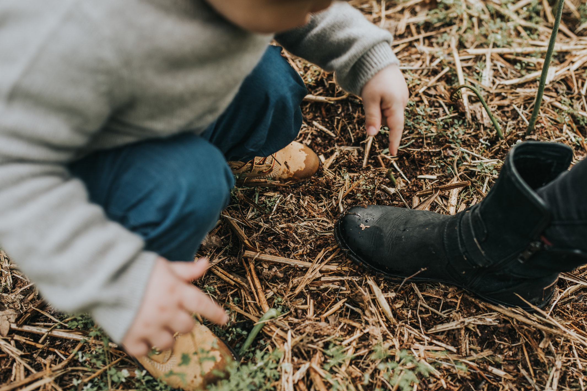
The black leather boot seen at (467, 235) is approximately nine centimetres in width.
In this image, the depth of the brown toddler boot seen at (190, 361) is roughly forty-six centimetres.
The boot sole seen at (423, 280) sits fifty-six centimetres from the camera.
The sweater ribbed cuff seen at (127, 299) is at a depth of thirty-six centimetres.
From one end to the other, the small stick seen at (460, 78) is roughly fourteen centimetres.
